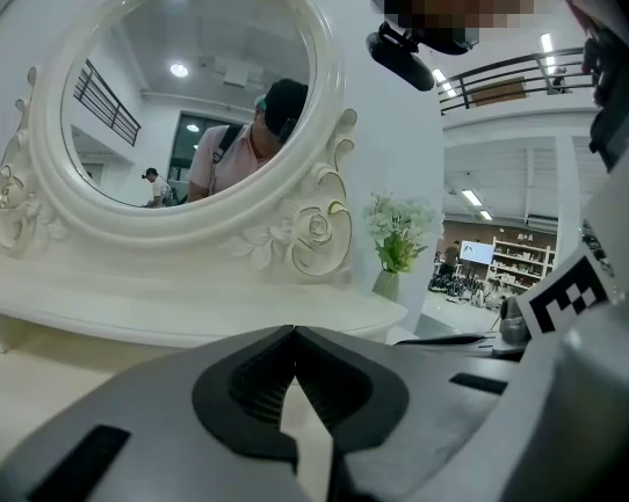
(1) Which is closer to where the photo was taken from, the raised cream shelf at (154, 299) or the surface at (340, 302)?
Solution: The raised cream shelf at (154, 299).
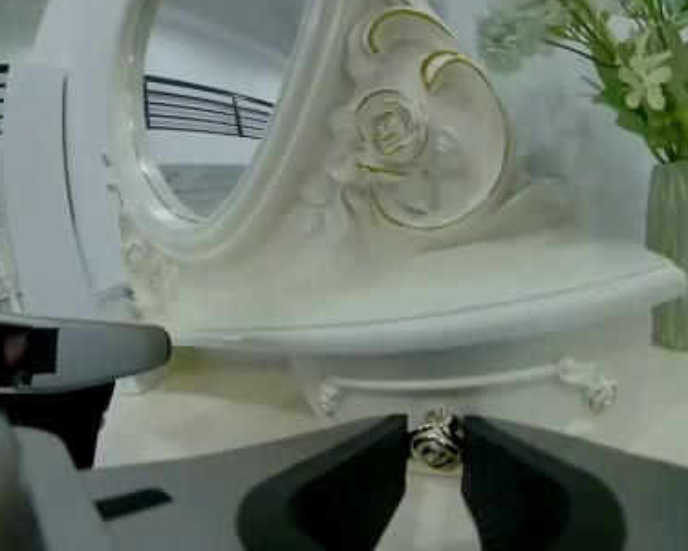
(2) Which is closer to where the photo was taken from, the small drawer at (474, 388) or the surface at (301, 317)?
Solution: The small drawer at (474, 388).
